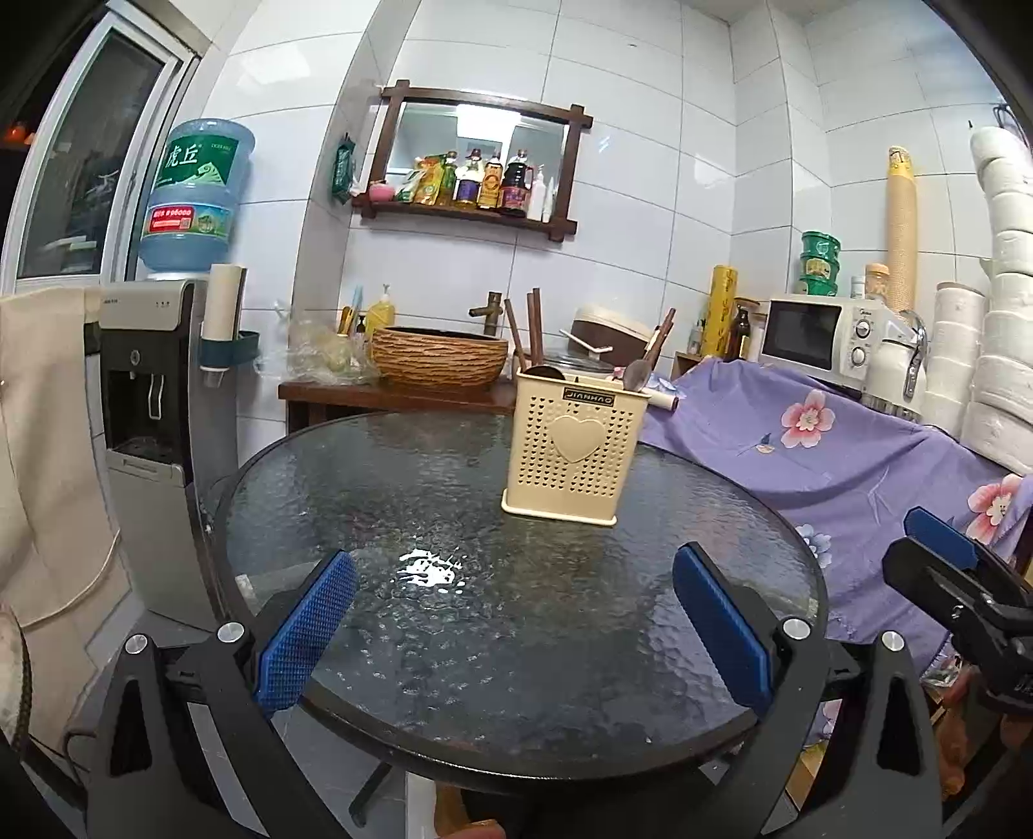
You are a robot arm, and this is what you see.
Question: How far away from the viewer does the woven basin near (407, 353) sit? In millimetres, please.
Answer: 937

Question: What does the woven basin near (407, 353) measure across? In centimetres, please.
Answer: 14.0

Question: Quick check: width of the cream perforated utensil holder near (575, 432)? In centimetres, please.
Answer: 13.2

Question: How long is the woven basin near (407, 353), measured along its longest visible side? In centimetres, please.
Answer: 35.5

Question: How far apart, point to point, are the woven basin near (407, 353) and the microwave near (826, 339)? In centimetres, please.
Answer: 113.6

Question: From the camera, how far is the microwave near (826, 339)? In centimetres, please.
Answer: 82.5

